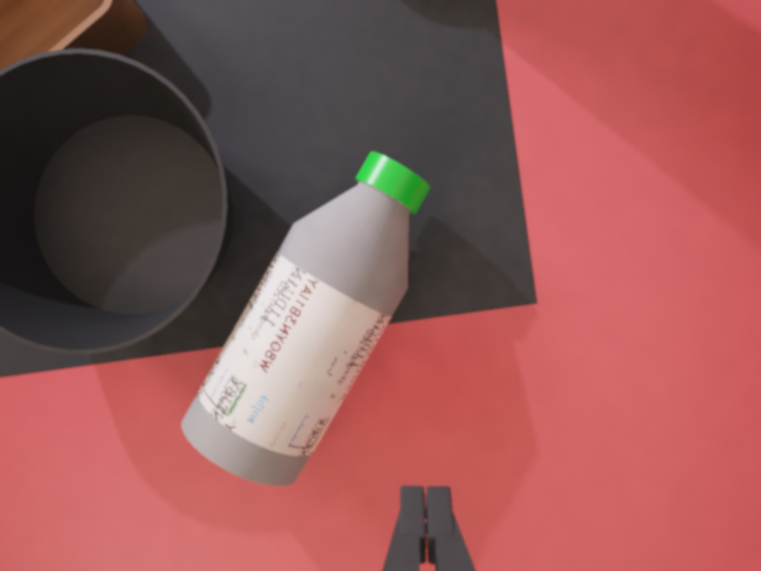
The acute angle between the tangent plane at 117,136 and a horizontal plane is 0°.
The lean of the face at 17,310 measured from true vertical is 14°.
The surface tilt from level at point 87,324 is 75°.
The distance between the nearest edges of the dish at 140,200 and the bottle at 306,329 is 1.9 cm.
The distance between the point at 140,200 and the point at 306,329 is 11.7 cm.
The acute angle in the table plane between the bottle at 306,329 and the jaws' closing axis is 60°.
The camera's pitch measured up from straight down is 4°.
